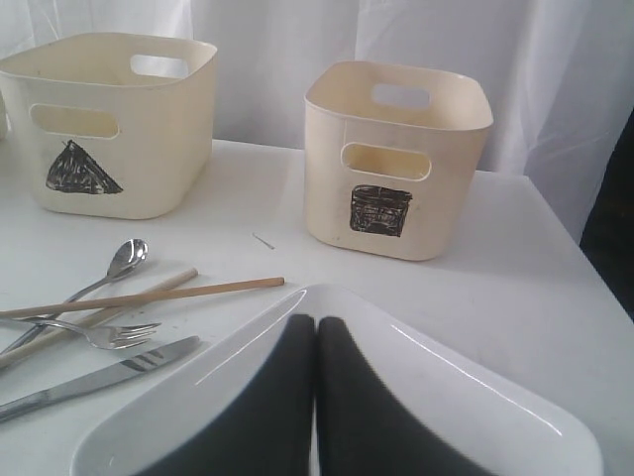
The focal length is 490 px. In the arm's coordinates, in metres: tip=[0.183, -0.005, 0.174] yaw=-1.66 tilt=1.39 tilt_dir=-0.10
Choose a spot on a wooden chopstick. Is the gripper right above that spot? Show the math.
Wooden chopstick: pixel (144, 297)
Spot straight below the gripper: below the picture
Error right in the picture ≈ -0.129 m
Error up in the picture ≈ 0.226 m
Picture right, in the arm's axes = (cos(yaw), sin(yaw)) = (cos(-1.66), sin(-1.66)) = (-0.089, -0.996)
Picture up, in the arm's axes = (-sin(yaw), cos(yaw)) = (0.996, -0.089)
Move = error right × picture right + error up × picture up = -0.129 × (-0.089, -0.996) + 0.226 × (0.996, -0.089) = (0.237, 0.108) m
New position = tip + move = (0.183, -0.005) + (0.237, 0.108) = (0.420, 0.103) m
Distance to move = √(0.237² + 0.108²) = 0.260 m
Lined up (within 0.02 m)? 0.260 ≥ 0.02, so no
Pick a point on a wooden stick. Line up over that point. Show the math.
Wooden stick: pixel (97, 317)
Spot straight below the gripper: below the picture
Error right in the picture ≈ -0.159 m
Error up in the picture ≈ 0.205 m
Picture right, in the arm's axes = (cos(yaw), sin(yaw)) = (cos(-1.66), sin(-1.66)) = (-0.089, -0.996)
Picture up, in the arm's axes = (-sin(yaw), cos(yaw)) = (0.996, -0.089)
Move = error right × picture right + error up × picture up = -0.159 × (-0.089, -0.996) + 0.205 × (0.996, -0.089) = (0.218, 0.140) m
New position = tip + move = (0.183, -0.005) + (0.218, 0.140) = (0.401, 0.135) m
Distance to move = √(0.218² + 0.140²) = 0.259 m
Lined up already (within 0.02 m)? 0.259 ≥ 0.02, so no
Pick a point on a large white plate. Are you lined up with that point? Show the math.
Large white plate: pixel (505, 426)
Spot straight below the gripper: below the picture
Error right in the picture ≈ 0.132 m
Error up in the picture ≈ 0.113 m
Picture right, in the arm's axes = (cos(yaw), sin(yaw)) = (cos(-1.66), sin(-1.66)) = (-0.089, -0.996)
Picture up, in the arm's axes = (-sin(yaw), cos(yaw)) = (0.996, -0.089)
Move = error right × picture right + error up × picture up = 0.132 × (-0.089, -0.996) + 0.113 × (0.996, -0.089) = (0.101, -0.142) m
New position = tip + move = (0.183, -0.005) + (0.101, -0.142) = (0.284, -0.147) m
Distance to move = √(0.101² + (-0.142)²) = 0.174 m
Lined up (within 0.02 m)? 0.174 ≥ 0.02, so no
